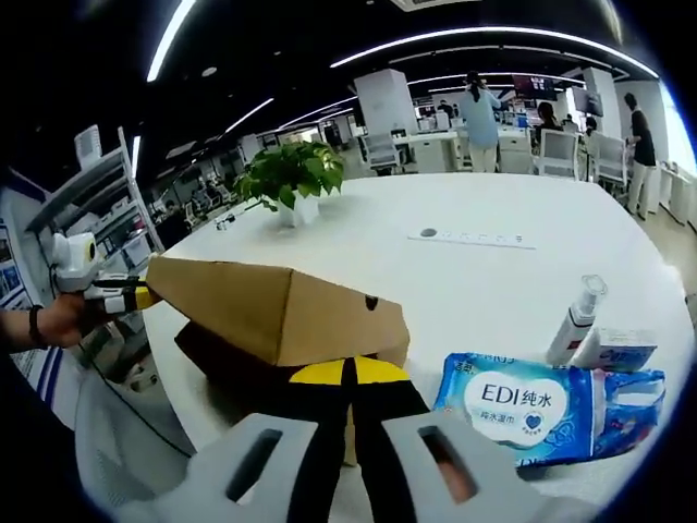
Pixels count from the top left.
**i need the depth for the point at x=511, y=106**
Approximately 3.66m.

**Can you tell if the point at x=207, y=171 is closer to the camera than the point at x=410, y=361?**
no

**How do the point at x=429, y=125 and the point at x=440, y=251 compare, which is closer to the camera?**
The point at x=440, y=251 is closest.

**Check: the point at x=467, y=214 nearer than 1m to camera?**
yes

**Tell me the distance from the camera to the point at x=354, y=81.**
Around 4.41m.

**Between the point at x=440, y=251 and the point at x=429, y=125, how far is it?**
~5.13m

